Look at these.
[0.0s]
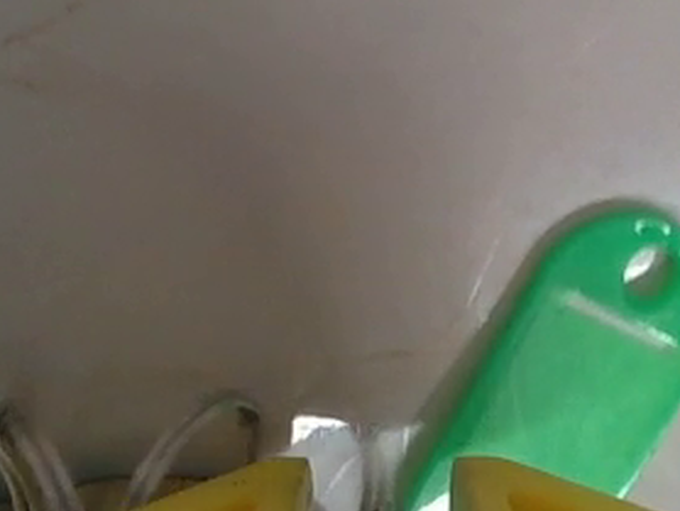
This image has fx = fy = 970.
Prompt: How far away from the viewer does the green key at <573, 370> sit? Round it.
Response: About 10cm

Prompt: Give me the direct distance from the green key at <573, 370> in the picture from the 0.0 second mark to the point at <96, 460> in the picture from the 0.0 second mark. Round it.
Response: About 5cm

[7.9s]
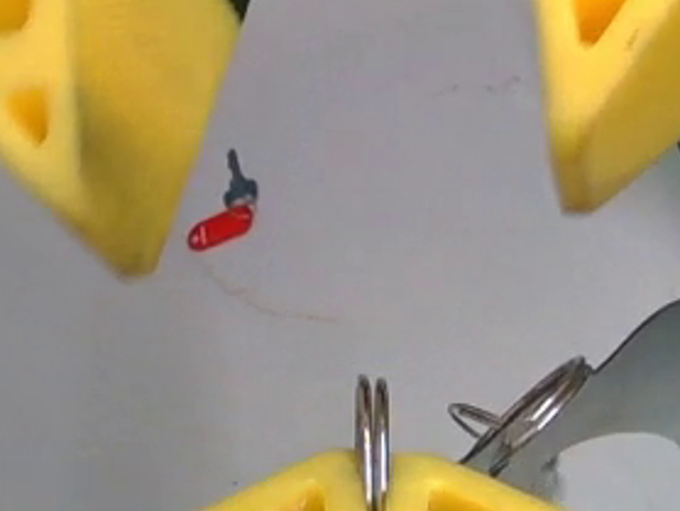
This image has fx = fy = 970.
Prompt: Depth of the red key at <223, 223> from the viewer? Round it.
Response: About 64cm

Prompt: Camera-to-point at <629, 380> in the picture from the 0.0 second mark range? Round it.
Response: About 10cm

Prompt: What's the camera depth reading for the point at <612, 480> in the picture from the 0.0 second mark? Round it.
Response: About 11cm

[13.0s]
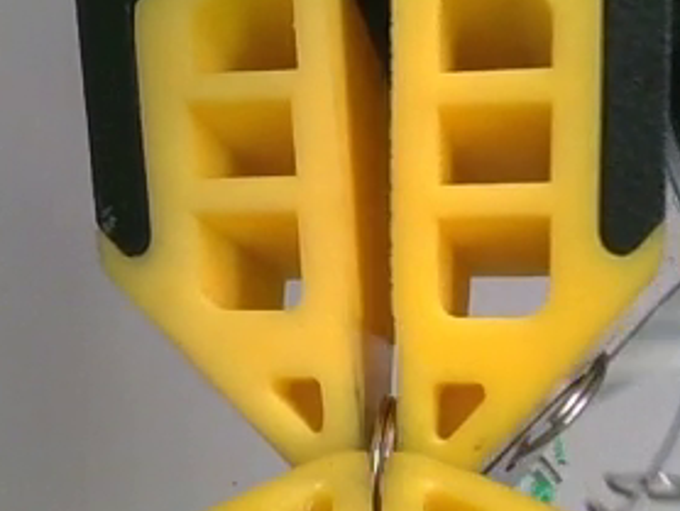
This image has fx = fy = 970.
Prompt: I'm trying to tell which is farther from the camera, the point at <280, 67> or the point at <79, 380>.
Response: The point at <79, 380>

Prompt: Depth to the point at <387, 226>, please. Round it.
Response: About 11cm

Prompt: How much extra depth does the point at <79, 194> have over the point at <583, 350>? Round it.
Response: About 49cm

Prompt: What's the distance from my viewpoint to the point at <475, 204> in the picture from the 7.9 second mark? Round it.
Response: About 58cm

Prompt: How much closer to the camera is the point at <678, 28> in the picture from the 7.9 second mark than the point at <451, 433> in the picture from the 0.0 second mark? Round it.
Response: 2cm

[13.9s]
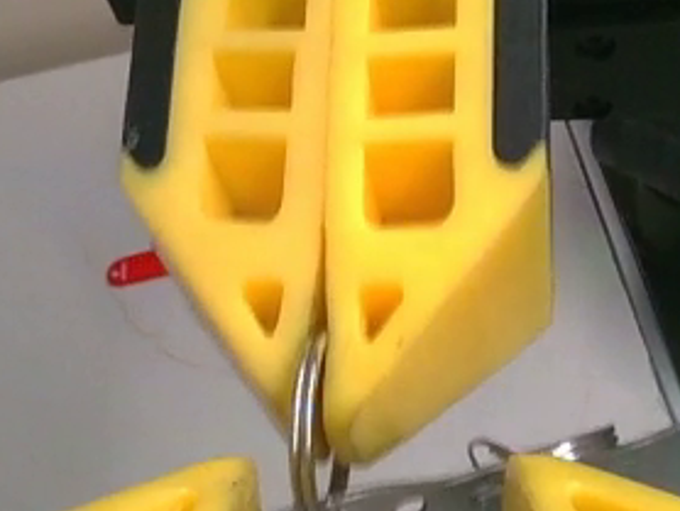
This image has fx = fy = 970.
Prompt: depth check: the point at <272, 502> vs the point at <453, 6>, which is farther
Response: The point at <272, 502>

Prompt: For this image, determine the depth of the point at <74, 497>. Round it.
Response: About 54cm

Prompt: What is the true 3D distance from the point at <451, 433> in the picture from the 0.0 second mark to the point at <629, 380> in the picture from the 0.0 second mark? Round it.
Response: About 2cm

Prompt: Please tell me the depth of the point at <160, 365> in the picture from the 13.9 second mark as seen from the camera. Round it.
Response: About 58cm

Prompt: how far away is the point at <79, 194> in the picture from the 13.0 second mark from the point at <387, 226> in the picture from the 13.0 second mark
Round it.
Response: About 49cm

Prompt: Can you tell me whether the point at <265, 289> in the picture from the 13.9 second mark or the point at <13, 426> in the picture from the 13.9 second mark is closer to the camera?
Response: The point at <265, 289> in the picture from the 13.9 second mark

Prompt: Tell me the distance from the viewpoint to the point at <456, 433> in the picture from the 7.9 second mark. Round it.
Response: About 52cm

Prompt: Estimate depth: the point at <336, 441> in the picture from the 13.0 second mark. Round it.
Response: About 10cm

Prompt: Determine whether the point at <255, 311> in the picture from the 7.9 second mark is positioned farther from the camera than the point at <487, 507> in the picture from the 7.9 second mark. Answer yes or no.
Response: Yes

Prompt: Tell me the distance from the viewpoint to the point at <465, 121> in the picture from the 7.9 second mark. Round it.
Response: About 61cm

